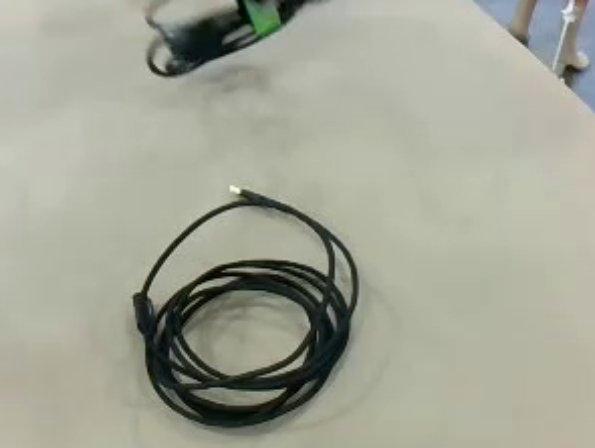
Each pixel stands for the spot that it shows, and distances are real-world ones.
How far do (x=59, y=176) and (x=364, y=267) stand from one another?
0.312 meters

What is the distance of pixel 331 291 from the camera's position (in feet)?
1.711

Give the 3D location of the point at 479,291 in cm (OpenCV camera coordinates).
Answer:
(13.2, 4.8, 52.0)

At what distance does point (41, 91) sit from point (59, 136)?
0.326 feet

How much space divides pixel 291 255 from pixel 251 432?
0.153 meters

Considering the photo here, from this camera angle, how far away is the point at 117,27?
33.53 inches

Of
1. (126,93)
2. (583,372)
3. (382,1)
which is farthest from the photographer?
(382,1)

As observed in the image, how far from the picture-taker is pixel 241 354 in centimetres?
51.0

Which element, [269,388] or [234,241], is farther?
[234,241]

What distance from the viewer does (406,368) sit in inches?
19.13

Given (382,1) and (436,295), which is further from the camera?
(382,1)

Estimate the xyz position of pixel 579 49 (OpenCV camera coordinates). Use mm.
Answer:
(904, -579, 2207)

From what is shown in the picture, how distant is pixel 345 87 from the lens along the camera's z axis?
0.706 meters

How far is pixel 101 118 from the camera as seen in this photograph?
0.726 meters

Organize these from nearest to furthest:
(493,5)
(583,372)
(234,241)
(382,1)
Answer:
(583,372)
(234,241)
(382,1)
(493,5)

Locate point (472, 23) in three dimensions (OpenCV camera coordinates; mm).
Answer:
(188, -220, 761)

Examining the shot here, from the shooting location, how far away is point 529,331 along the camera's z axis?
491 millimetres

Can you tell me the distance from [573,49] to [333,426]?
1.887 metres

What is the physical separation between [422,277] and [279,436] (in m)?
0.162

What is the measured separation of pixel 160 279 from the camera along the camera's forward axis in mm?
567

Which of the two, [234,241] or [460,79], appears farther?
[460,79]

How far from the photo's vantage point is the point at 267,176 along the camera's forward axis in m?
0.633

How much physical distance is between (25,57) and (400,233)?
0.537 m
